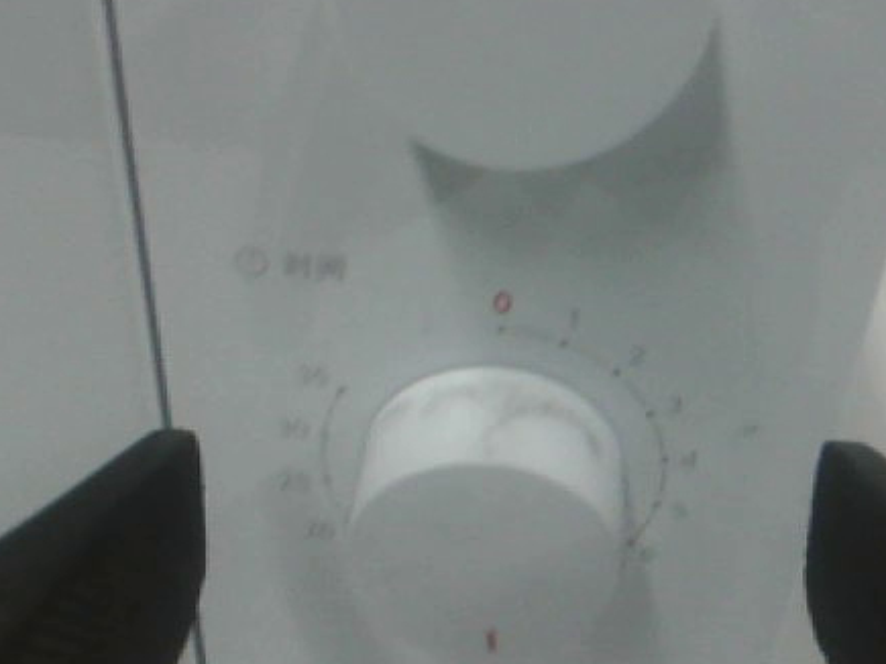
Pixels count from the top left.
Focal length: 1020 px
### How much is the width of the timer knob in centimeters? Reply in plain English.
That'd be about 3.5 cm.

